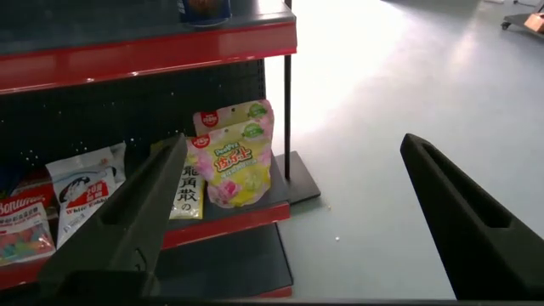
Query: Check if pixel (198, 227) is closer to camera than pixel (501, 37).
Result: yes
Query: what's the real distance pixel (358, 82) to pixel (198, 227)
Answer in a sentence.
Result: In the real scene, pixel (358, 82) and pixel (198, 227) are separated by 1.687 m, point to point.
Query: Please report the distance between the lens and pixel (169, 130). Answer in a sentence.
Result: As far as I can tell, pixel (169, 130) is 0.814 m from the camera.
Query: Estimate how far pixel (34, 97) lies from pixel (169, 130) in the physical scene. Answer in a sentence.
Result: Going straight from pixel (169, 130) to pixel (34, 97) covers 0.316 m.
